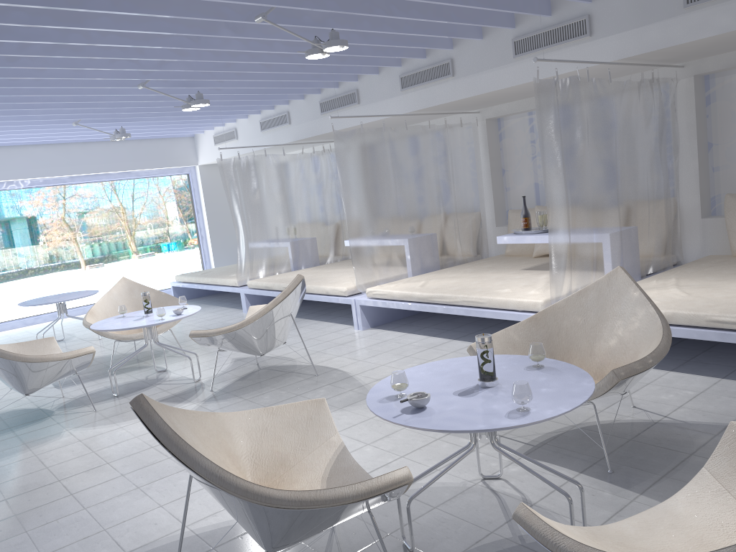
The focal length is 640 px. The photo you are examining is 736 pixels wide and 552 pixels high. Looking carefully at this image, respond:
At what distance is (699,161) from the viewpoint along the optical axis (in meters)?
5.33

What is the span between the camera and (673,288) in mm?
4127

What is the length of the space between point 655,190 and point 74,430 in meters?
4.59

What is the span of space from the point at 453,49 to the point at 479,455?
420cm

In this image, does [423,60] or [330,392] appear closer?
[330,392]

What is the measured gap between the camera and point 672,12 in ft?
14.2

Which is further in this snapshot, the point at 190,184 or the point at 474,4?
the point at 190,184

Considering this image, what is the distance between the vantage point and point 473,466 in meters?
2.89

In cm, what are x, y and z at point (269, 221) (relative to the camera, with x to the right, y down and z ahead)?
(-121, -67, 789)

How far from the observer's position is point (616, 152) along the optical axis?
4564 millimetres

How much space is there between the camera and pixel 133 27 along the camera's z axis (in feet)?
13.1

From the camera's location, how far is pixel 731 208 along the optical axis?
16.8 feet

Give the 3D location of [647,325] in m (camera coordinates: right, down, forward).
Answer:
(1.29, 0.23, 2.95)

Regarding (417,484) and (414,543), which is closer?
(414,543)

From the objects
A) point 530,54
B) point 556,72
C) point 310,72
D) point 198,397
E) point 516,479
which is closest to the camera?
point 516,479

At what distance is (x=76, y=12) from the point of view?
379 cm

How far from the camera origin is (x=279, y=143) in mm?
8307

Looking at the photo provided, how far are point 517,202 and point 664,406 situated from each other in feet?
13.2

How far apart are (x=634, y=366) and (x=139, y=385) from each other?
12.5 feet

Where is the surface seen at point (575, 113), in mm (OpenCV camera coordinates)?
(1392, -1088, 4279)

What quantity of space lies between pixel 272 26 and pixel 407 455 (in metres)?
3.21

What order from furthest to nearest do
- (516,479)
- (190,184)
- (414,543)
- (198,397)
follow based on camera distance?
(190,184) > (198,397) > (516,479) > (414,543)

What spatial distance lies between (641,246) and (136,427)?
3.85m
